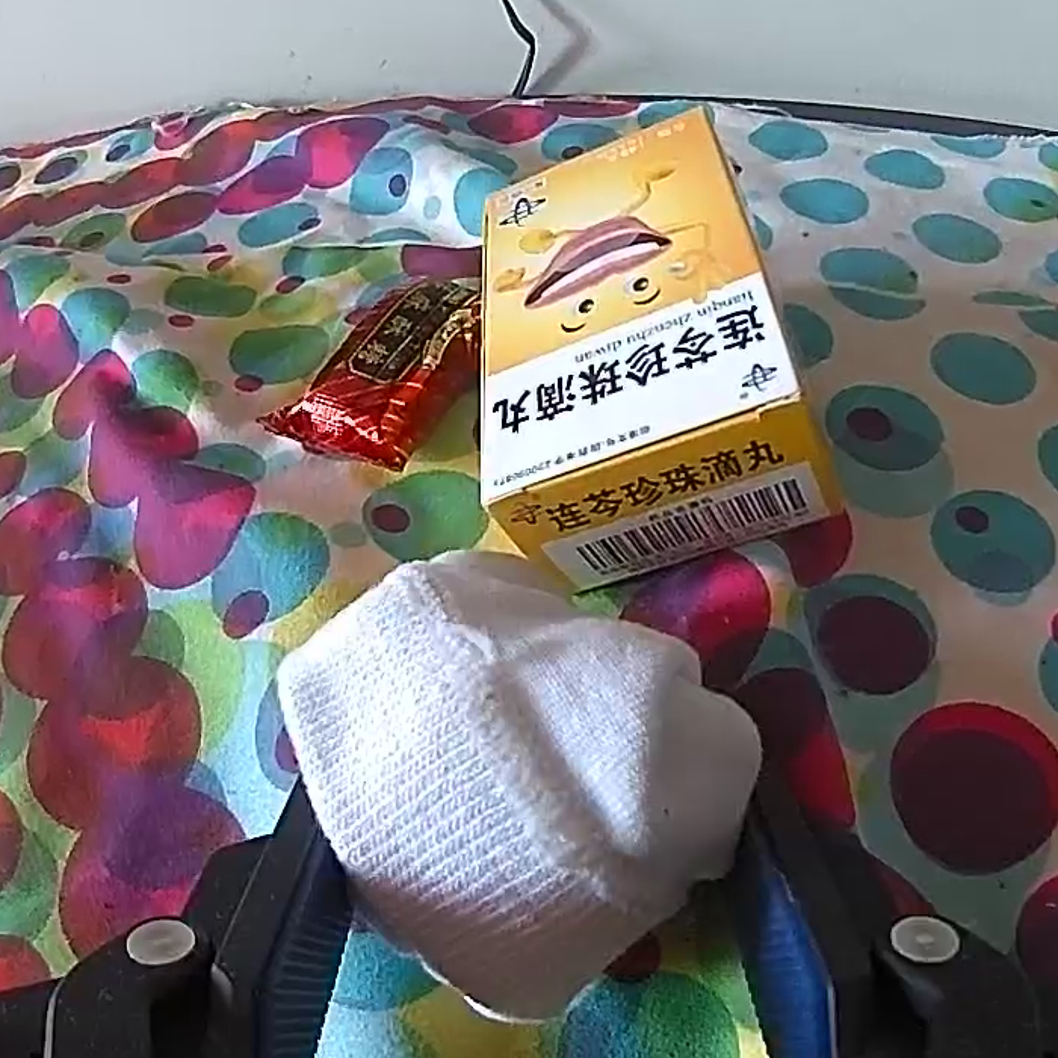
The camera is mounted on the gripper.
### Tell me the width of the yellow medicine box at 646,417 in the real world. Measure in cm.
The yellow medicine box at 646,417: about 5.0 centimetres.

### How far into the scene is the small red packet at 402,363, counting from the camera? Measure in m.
It's 0.179 metres away.

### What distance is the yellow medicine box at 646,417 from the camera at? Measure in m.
It's 0.133 metres away.

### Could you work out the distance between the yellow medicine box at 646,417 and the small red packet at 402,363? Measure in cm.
~6.5 centimetres

